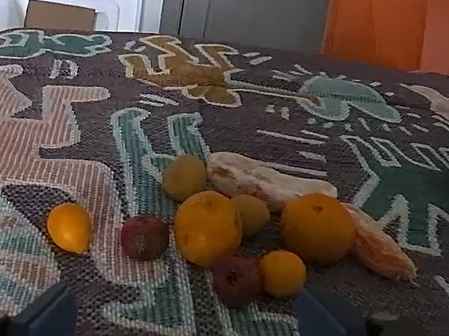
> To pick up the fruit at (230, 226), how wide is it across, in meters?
about 0.037 metres
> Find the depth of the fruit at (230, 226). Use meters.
about 0.254 metres
